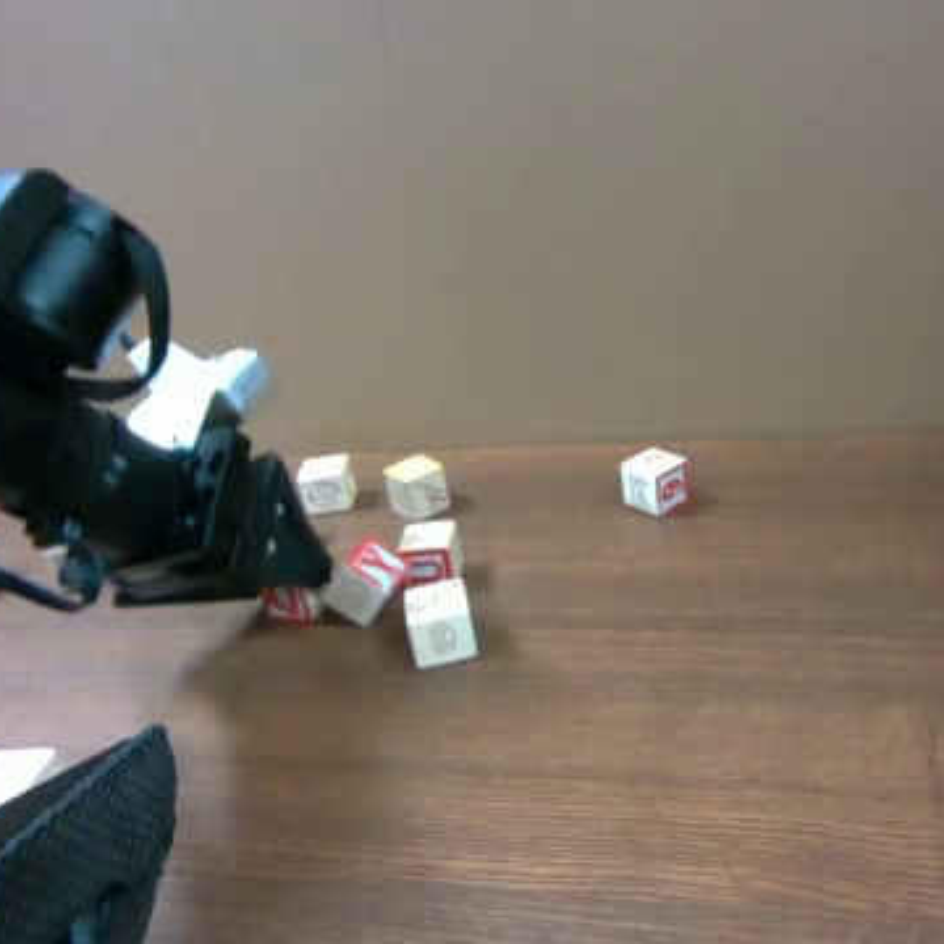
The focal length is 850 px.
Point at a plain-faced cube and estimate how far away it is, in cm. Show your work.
Pixel: (654, 473)
Opposite edges: (622, 482), (688, 482)
Span in pixels = 688 - 622 = 66 px
Real span ≈ 4.1 cm
Depth = focal length * real span / span in pixels = 850 * 4.1 / 66 = 52.8 cm
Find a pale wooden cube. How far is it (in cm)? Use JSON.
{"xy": [420, 496], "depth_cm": 55.6}
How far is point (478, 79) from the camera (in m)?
0.55
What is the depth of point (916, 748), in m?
0.34
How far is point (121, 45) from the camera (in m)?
0.57
